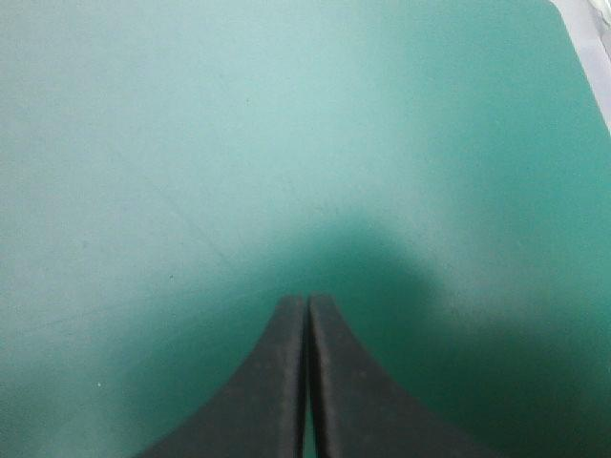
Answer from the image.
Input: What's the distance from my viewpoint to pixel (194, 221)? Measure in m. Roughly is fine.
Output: About 0.32 metres
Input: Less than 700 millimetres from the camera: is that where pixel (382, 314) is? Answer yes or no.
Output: Yes
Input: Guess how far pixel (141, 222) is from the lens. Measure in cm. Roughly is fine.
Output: About 30 centimetres
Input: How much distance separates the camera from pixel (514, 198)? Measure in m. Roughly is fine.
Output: About 0.55 metres
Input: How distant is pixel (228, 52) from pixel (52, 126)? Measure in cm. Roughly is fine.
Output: About 15 centimetres
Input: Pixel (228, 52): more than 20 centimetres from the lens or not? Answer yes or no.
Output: Yes
